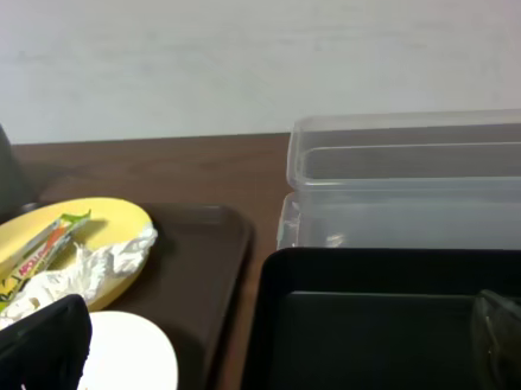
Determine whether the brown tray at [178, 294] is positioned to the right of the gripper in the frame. No.
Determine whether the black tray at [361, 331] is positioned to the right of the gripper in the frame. Yes.
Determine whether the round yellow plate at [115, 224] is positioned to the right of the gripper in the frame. No.
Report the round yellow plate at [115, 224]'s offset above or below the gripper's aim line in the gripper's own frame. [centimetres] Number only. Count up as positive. -13.4
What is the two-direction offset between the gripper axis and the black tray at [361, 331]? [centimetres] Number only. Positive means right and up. [6.6, -14.6]
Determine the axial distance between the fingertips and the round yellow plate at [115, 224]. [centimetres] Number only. 27.9
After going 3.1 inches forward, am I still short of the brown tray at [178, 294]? Yes.
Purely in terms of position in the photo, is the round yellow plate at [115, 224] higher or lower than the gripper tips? Higher.
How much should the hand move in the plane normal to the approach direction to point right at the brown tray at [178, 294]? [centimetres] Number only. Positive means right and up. [-8.1, -15.0]
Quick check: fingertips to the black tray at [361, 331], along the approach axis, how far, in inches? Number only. 5.7
